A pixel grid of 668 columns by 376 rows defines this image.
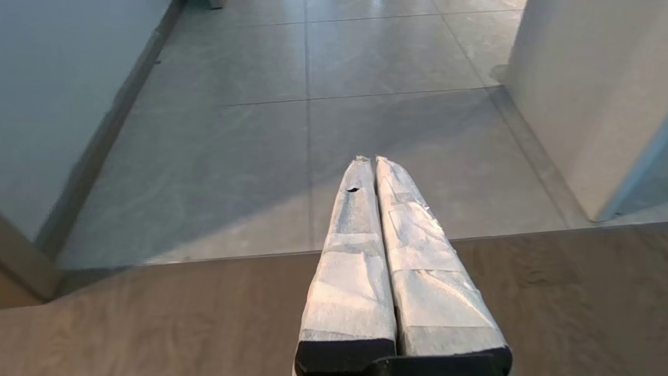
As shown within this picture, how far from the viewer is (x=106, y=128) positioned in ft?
3.92

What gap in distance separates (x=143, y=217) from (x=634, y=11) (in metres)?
1.18

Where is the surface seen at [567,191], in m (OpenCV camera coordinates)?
(0.607, 0.009, 1.005)

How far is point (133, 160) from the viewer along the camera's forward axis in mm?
1159

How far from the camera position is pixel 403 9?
184.2 cm

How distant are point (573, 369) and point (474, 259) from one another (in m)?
0.27

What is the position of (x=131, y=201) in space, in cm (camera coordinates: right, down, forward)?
(-54.3, 3.7, 104.6)

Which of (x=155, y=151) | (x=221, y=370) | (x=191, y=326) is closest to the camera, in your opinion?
(x=221, y=370)

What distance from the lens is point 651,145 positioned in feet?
2.46

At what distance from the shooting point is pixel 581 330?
755 millimetres

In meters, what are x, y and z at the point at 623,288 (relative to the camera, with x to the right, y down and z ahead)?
(0.613, 0.212, 0.812)

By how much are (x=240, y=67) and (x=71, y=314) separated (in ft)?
3.36

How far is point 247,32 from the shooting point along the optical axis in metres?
1.73

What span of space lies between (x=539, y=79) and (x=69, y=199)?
1315 mm

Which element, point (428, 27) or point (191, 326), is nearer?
point (191, 326)

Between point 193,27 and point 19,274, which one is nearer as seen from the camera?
point 19,274

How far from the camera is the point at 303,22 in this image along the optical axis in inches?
70.03

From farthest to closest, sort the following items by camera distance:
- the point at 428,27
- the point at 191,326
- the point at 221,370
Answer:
the point at 428,27
the point at 191,326
the point at 221,370

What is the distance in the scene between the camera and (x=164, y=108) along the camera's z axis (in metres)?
1.34

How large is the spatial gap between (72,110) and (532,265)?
122.5cm

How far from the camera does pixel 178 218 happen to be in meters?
1.00

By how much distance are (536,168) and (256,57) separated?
1.10 m

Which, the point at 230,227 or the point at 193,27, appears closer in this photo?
the point at 230,227
